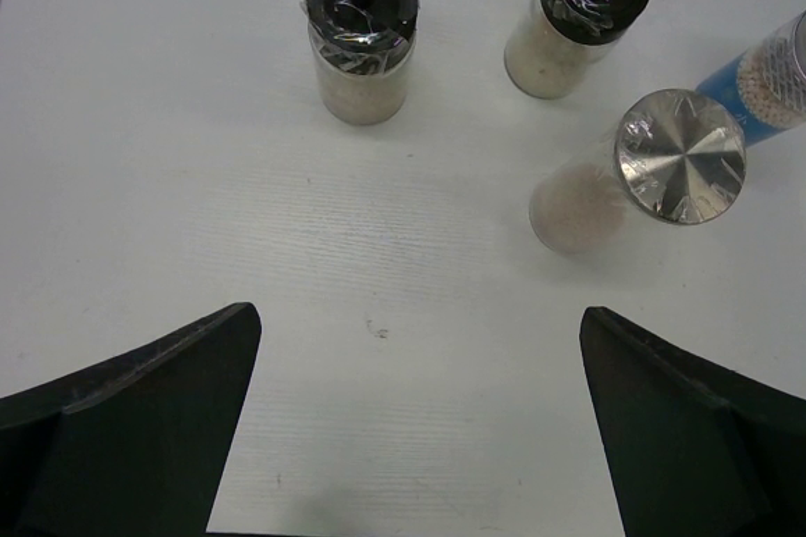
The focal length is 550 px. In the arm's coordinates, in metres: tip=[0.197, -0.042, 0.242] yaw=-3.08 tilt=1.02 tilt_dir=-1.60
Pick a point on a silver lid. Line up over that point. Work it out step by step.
Silver lid: at (678, 139)
Where the gripper would land: (382, 322)
Gap right in the picture ≈ 0.132 m
Gap up in the picture ≈ 0.086 m
Picture right, in the arm's axes = (cos(yaw), sin(yaw)) = (cos(-3.08), sin(-3.08)) = (-0.998, -0.062)
Picture up, in the arm's axes = (-sin(yaw), cos(yaw)) = (0.062, -0.998)
Move = gap right × picture right + gap up × picture up = 0.132 × (-0.998, -0.062) + 0.086 × (0.062, -0.998) = (-0.126, -0.094) m
Goal = tip + move = (0.197, -0.042) + (-0.126, -0.094) = (0.071, -0.136) m
Length of the move = √((-0.126)² + (-0.094)²) = 0.157 m
Lined up already (within 0.02 m)? 0.157 ≥ 0.02, so no
